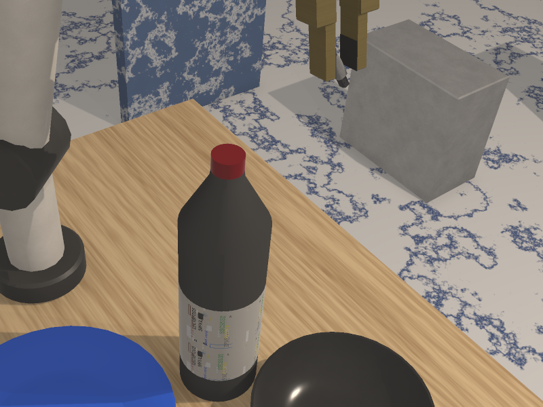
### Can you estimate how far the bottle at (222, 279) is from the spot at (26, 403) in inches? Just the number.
11.1

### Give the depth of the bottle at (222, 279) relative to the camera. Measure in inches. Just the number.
25.1

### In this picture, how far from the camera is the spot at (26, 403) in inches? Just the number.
29.4

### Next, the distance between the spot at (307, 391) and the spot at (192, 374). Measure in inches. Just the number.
5.2

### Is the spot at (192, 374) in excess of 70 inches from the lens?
no

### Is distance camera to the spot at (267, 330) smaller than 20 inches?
no

